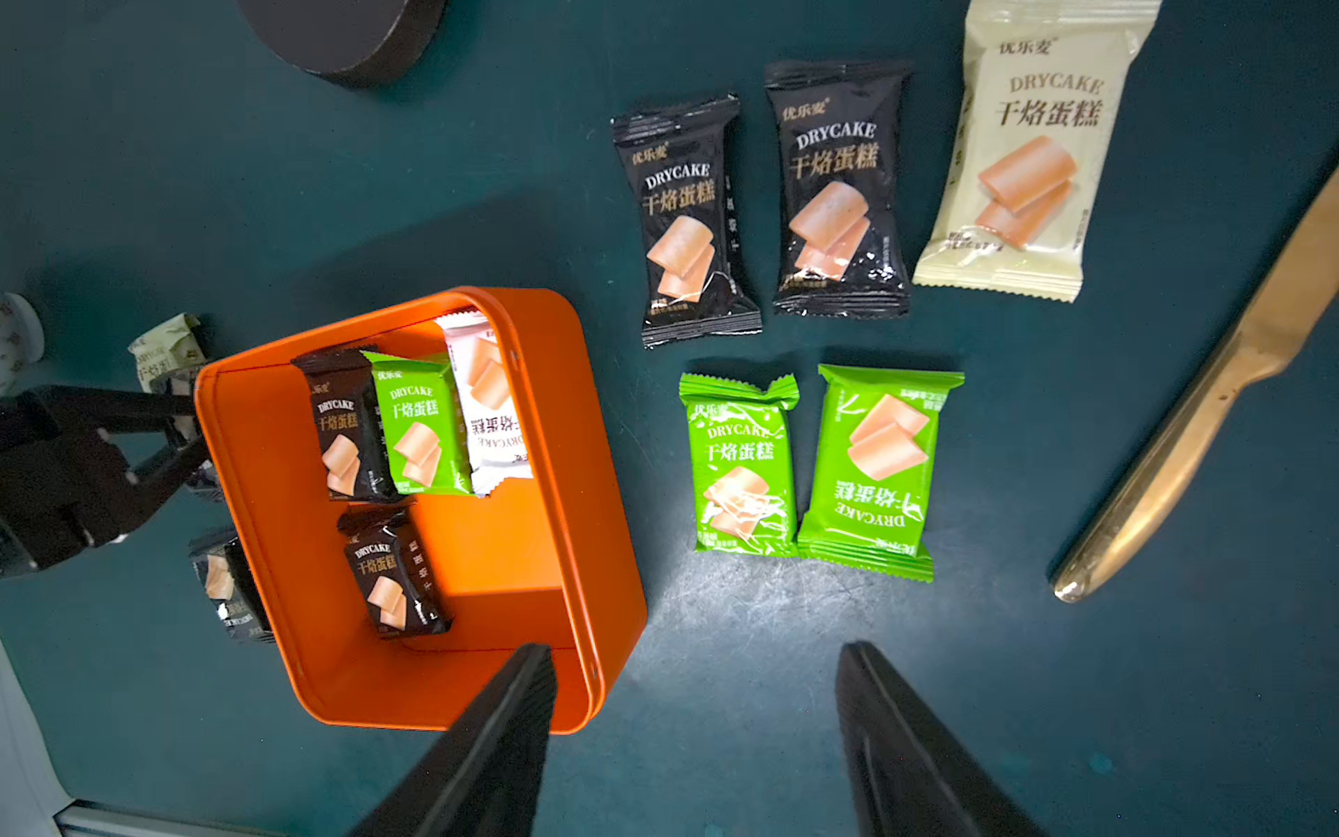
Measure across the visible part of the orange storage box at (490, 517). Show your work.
Actual size ≈ 20.1 cm
Edges: (257, 582), (616, 482)
Size in pixels = √((616 - 257)² + (582 - 482)²) = 373 px
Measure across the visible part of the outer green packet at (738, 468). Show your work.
Actual size ≈ 7.3 cm
Edges: (738, 552), (739, 382)
Size in pixels = √((739 - 738)² + (552 - 382)²) = 170 px
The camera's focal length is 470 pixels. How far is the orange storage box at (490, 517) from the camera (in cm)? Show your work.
Distance from the camera = focal length · actual size / size in pixels = 470 · 20.1 / 373 = 25.3 cm
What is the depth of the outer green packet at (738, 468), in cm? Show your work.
Distance from the camera = focal length · actual size / size in pixels = 470 · 7.3 / 170 = 20.2 cm
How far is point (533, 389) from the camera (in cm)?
18.8
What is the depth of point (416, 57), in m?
0.228
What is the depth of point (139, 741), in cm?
43.0
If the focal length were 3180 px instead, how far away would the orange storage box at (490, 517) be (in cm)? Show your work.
Distance from the camera = focal length · actual size / size in pixels = 3180 · 20.1 / 373 = 171.4 cm
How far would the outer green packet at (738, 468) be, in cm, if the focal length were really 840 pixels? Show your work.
Distance from the camera = focal length · actual size / size in pixels = 840 · 7.3 / 170 = 36.1 cm
